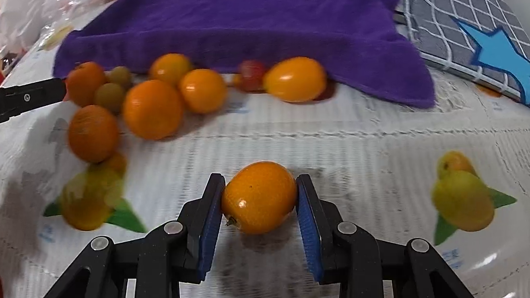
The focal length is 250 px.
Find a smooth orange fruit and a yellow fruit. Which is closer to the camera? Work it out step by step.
Smooth orange fruit: pixel (260, 195), depth ~ 9.9 cm
Yellow fruit: pixel (298, 79), depth ~ 16.4 cm
Depths: 9.9 < 16.4
Closer: smooth orange fruit
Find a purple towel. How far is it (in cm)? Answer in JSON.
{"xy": [220, 15], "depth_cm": 27.1}
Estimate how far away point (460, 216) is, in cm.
10.5
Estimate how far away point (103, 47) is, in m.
0.21
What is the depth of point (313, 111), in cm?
17.3
